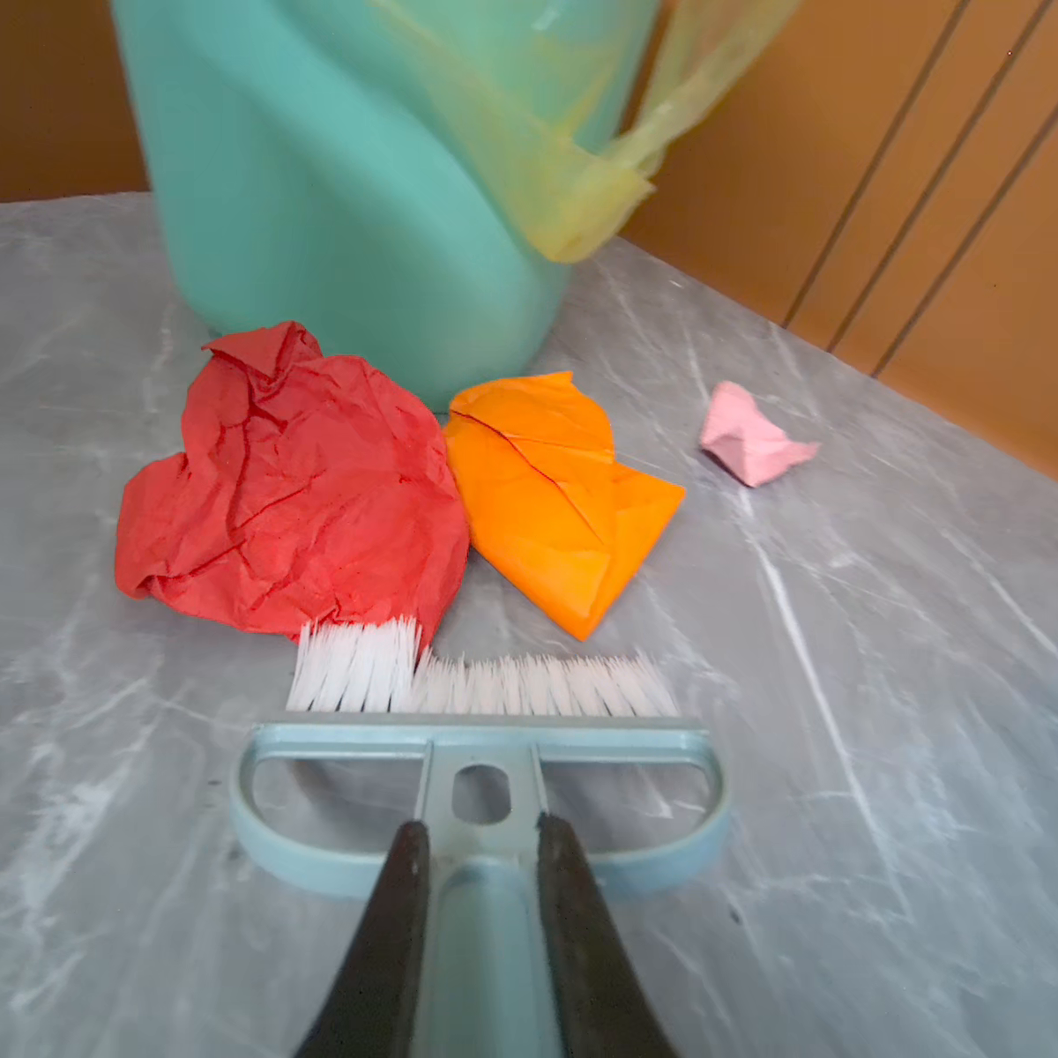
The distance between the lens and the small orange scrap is 8 inches.
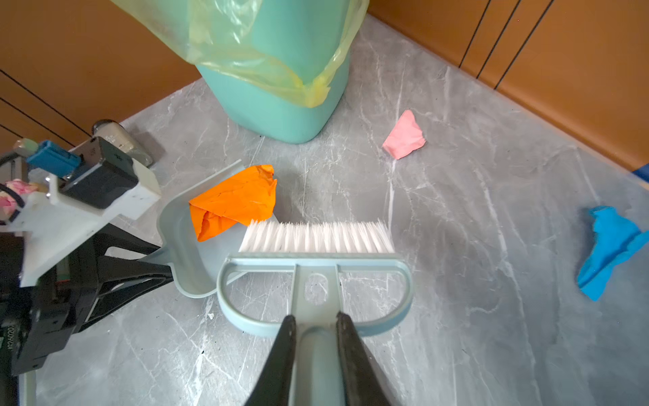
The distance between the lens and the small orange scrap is 10 inches.
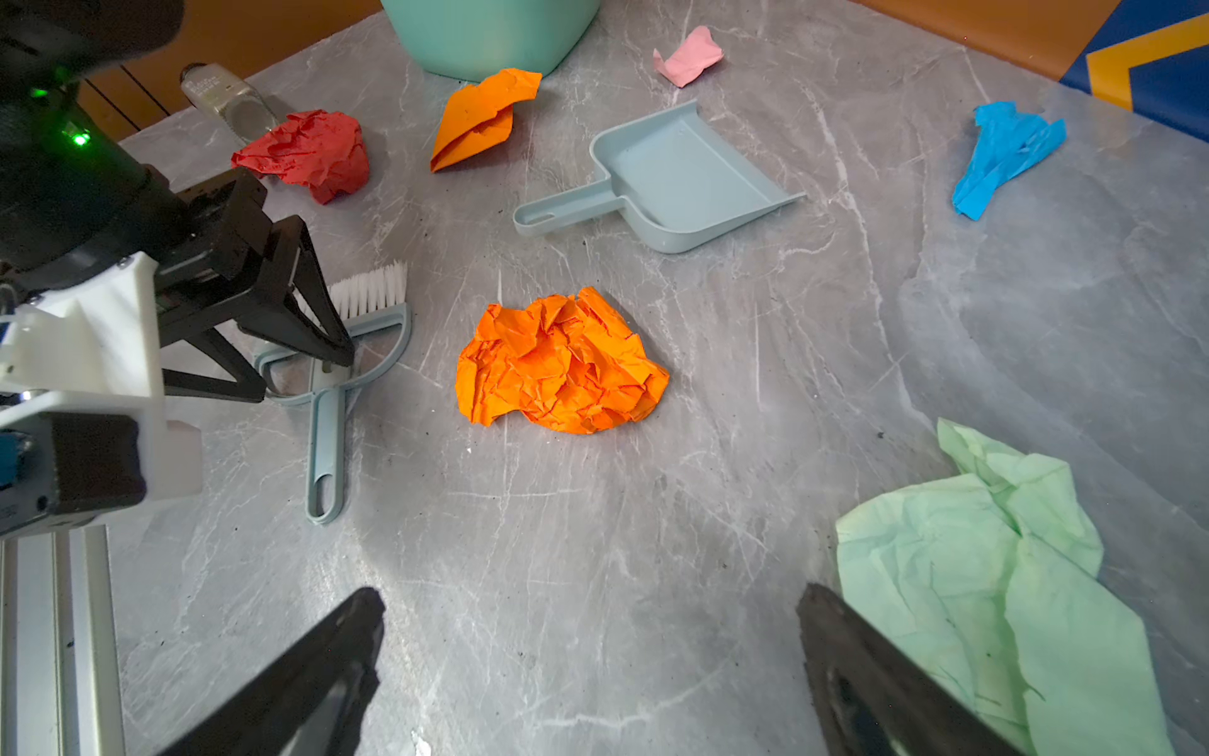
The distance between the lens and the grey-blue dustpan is 12 inches.
